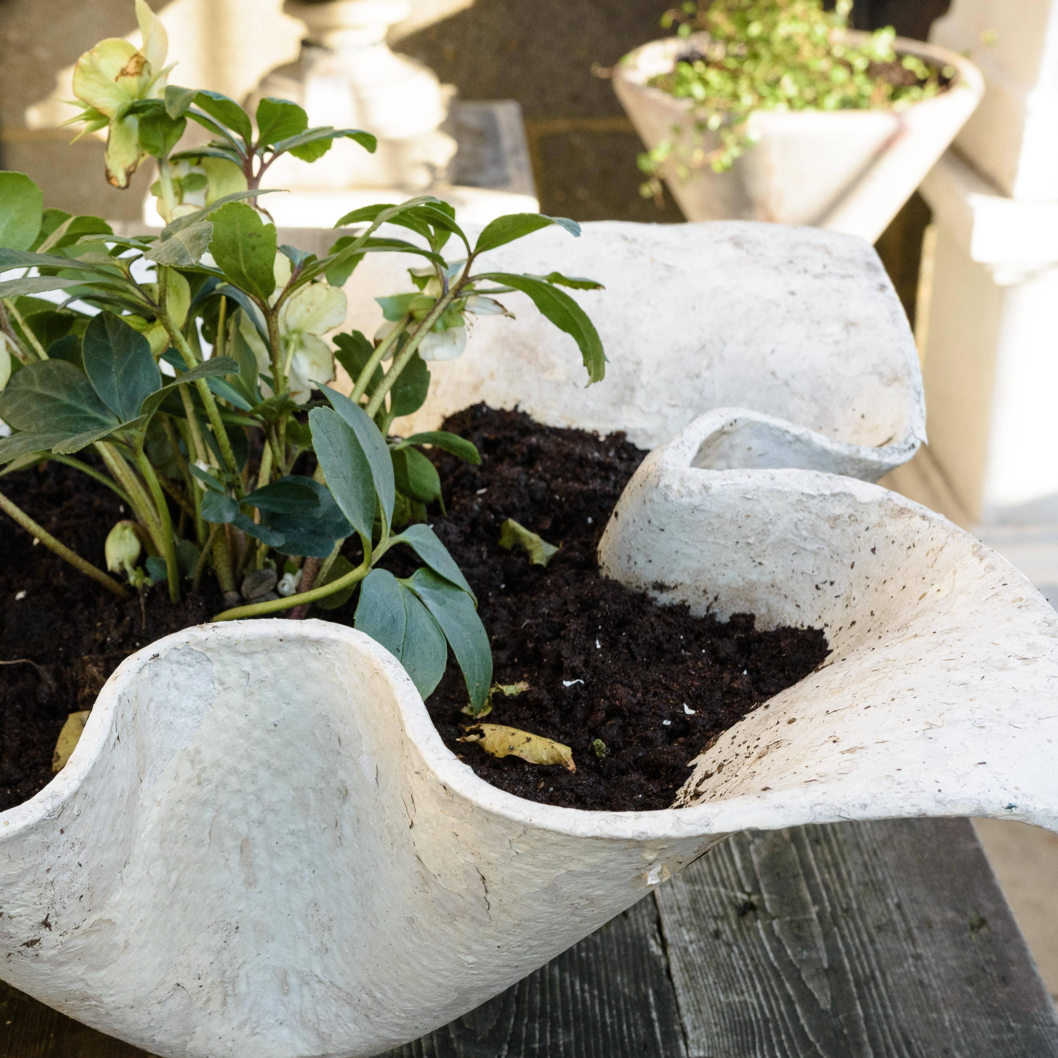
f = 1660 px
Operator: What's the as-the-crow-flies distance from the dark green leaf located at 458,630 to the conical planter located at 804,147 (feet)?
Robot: 4.2 ft
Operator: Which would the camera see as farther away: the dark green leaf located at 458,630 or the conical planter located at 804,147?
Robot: the conical planter
